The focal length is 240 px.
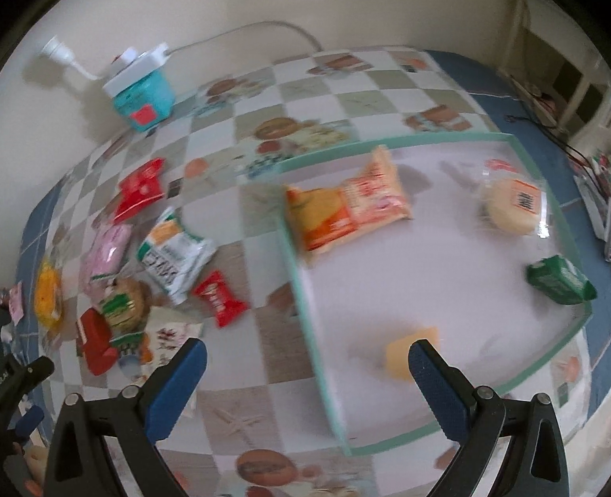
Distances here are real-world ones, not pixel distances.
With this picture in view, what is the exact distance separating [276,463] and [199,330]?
12.5 cm

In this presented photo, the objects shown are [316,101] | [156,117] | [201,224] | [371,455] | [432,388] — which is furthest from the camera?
[156,117]

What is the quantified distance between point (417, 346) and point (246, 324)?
13.1 centimetres

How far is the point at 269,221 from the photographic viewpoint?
0.21 m

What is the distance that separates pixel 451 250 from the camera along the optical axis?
0.590 ft

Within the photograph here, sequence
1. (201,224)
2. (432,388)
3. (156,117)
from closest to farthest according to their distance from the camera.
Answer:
1. (432,388)
2. (201,224)
3. (156,117)

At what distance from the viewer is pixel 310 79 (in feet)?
0.96

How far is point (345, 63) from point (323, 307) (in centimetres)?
36.8

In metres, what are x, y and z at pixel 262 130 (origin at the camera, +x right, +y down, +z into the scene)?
(-0.050, -0.138, 0.258)

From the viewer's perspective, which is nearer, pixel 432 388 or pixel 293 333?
pixel 432 388

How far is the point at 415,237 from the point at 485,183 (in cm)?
9.0

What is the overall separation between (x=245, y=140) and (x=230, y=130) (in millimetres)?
35

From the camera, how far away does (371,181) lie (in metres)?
0.16

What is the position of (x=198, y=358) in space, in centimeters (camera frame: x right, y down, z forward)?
(-4.7, 4.7, 9.1)

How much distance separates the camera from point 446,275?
173 millimetres

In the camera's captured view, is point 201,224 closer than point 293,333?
No

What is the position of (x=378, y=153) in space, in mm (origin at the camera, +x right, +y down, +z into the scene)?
(58, -77, 180)

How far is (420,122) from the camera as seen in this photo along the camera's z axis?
23.9 cm

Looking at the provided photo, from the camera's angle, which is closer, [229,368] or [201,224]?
[229,368]

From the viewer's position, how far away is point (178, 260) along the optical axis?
18.1 centimetres

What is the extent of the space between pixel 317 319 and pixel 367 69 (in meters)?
0.36

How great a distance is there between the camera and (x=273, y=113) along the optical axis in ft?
0.88

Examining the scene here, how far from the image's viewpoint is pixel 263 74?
31.4 cm
